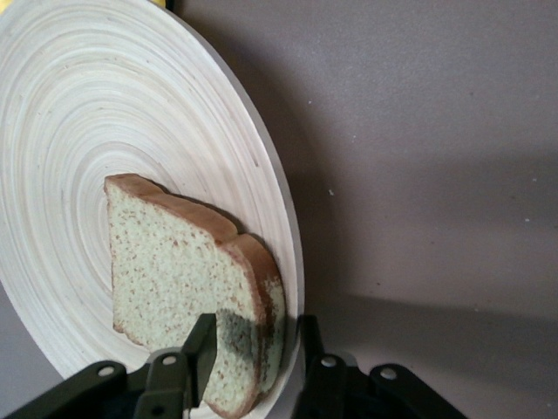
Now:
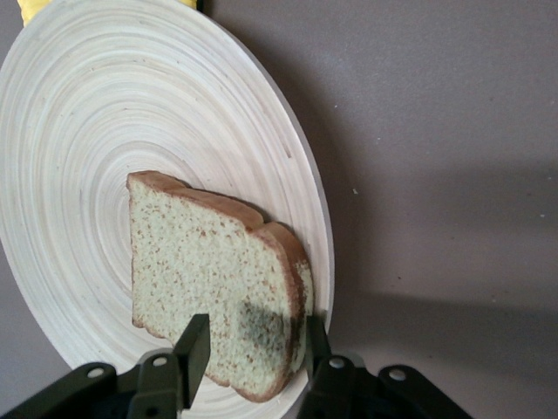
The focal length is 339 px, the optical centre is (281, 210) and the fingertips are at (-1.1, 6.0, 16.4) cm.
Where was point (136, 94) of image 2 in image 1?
[110, 94]
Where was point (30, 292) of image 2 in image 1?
[15, 291]
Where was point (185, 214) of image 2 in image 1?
[158, 222]
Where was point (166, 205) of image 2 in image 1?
[141, 212]
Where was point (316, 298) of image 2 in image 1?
[288, 316]
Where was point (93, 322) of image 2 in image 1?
[77, 323]
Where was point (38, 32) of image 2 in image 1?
[9, 28]
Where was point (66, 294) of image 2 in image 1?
[50, 294]
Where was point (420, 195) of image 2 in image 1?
[398, 196]
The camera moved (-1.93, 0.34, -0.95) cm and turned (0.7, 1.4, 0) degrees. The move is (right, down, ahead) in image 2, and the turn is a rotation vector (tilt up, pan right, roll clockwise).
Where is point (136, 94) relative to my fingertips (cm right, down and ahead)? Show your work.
Match in image 1: (110, 94)
Lens distortion: small
Corrected for the turn = (110, 94) rotated by (-0.7, -1.4, 0) degrees = (100, 97)
Shift in x = 100 - 136 = -36 px
Pixels from centre = 100 - 281 = -181 px
Depth = (focal length × move right - pixels from centre × move ahead) / shift = (339 × (-1.93) - (-181) × (-0.95)) / (-36) = (-654.27 - 171.95) / (-36) = -826.22 / (-36) = 23.0 cm
Right of the camera = (x - centre x) × depth / focal length = (136 - 281) × 23.0 / 339 = -9.8 cm
Down from the camera = (y - centre y) × depth / focal length = (94 - 210) × 23.0 / 339 = -7.9 cm
Offset = (right, down, depth) - fingertips = (-9.8, -7.9, 23.0) - (-1.1, 6.0, 16.4) = (-8.7, -13.9, 6.6) cm
If I closed now, would that point be between the fingertips? no
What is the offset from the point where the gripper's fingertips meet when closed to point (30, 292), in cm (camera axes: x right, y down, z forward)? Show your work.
Match in image 1: (15, 291)
Lens distortion: small
Corrected for the turn = (15, 291) rotated by (-0.7, -1.4, 0) degrees = (1, 297)
Shift in x = 1 - 30 = -29 px
Pixels from centre = 1 - 281 = -280 px
Depth = (focal length × move right - pixels from centre × move ahead) / shift = (339 × (-1.93) - (-280) × (-0.95)) / (-29) = (-654.27 - 266) / (-29) = -920.27 / (-29) = 31.7 cm
Right of the camera ≈ -23.8 cm
Down from the camera ≈ 7.8 cm
Offset = (right, down, depth) - fingertips = (-23.8, 7.8, 31.7) - (-1.1, 6.0, 16.4) = (-22.7, 1.8, 15.3) cm
If I closed now, would that point be between the fingertips? no
